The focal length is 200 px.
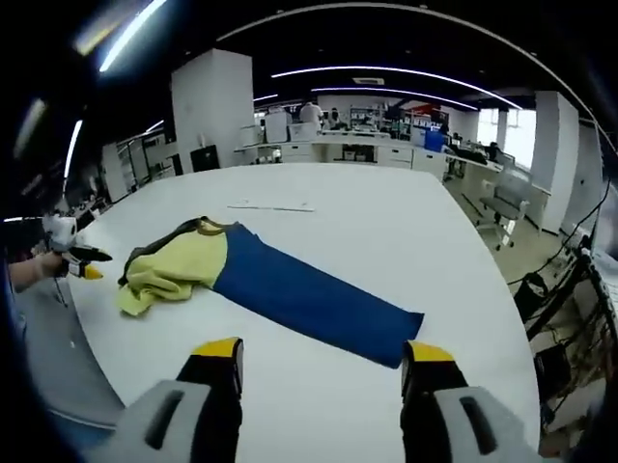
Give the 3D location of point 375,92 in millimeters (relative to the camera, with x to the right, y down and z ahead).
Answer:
(1726, -4772, 4766)

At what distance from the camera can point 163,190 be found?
3.267ft

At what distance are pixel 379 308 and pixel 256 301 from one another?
17.3 cm

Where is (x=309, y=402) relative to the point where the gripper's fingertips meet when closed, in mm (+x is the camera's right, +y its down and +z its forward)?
(-21, 105, 38)

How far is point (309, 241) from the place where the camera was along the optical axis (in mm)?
413

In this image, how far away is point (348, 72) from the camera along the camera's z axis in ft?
13.330

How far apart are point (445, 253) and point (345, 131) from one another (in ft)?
16.585

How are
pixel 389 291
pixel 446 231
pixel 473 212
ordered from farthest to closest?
pixel 473 212, pixel 446 231, pixel 389 291

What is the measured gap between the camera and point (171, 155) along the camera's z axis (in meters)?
2.629

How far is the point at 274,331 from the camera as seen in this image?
243 millimetres

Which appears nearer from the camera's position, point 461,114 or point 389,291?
point 389,291

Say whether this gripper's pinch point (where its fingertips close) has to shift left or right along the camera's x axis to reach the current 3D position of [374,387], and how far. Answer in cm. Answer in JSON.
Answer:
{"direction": "right", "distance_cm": 4.8}

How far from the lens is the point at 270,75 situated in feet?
12.068

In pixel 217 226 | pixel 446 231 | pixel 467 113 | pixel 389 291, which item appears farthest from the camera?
pixel 467 113

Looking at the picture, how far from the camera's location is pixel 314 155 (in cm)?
232.6

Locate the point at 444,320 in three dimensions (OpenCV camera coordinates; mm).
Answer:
(175, 103, 233)

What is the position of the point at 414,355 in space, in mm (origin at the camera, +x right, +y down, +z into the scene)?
(47, 53, 82)

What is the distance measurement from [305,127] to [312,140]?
0.616 feet

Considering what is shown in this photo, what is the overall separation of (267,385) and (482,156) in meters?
2.833

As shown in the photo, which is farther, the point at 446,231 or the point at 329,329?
the point at 446,231

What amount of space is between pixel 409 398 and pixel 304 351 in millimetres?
178

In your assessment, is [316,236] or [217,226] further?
[217,226]

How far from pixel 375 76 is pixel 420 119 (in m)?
1.832

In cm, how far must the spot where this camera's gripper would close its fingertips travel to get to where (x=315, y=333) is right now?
12.2

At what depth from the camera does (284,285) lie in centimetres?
30.5

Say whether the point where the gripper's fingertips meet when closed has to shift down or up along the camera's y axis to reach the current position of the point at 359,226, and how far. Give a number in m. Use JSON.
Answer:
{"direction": "up", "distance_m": 0.103}

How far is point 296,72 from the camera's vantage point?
142.98 inches
